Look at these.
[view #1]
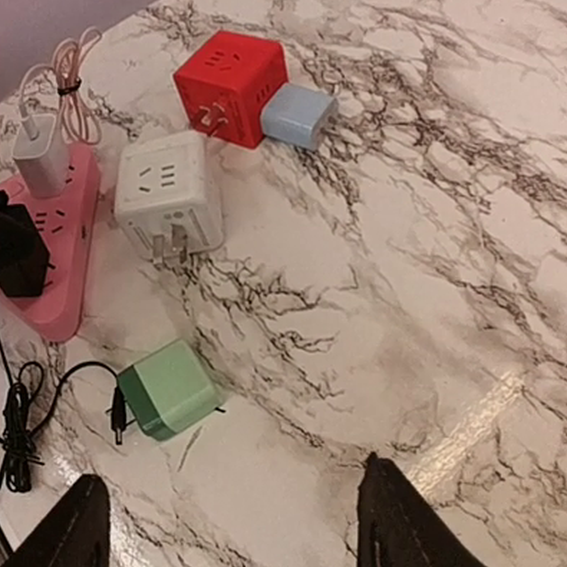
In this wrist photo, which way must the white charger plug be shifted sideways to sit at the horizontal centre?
right
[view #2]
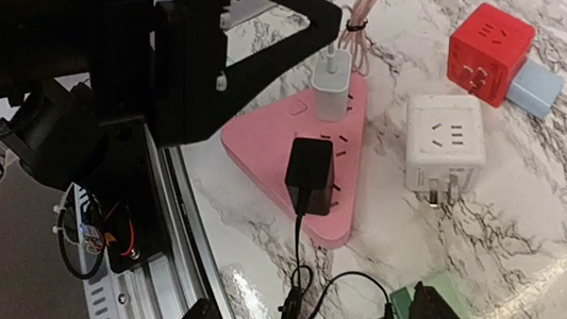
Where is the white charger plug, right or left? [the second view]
right
